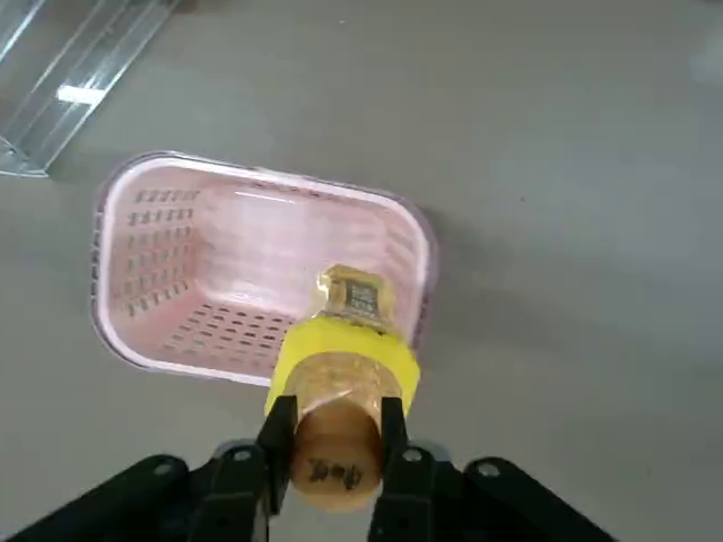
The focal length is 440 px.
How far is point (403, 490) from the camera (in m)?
0.093
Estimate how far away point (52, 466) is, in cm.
60.9
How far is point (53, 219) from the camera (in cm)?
54.2
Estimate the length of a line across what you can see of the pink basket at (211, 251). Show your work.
Physical span ≈ 19.5 cm
Opposite edges: (242, 380), (279, 172)
Span in pixels = sqrt((279 - 242)^2 + (380 - 172)^2) = 211 px
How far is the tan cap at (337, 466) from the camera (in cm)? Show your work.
Physical span ≈ 3.4 cm
Opposite edges: (337, 400), (337, 510)
Span in pixels = 510 - 400 = 110 px
Distance = focal length * physical span / span in pixels = 440 * 3.4 / 110 = 13.6 cm
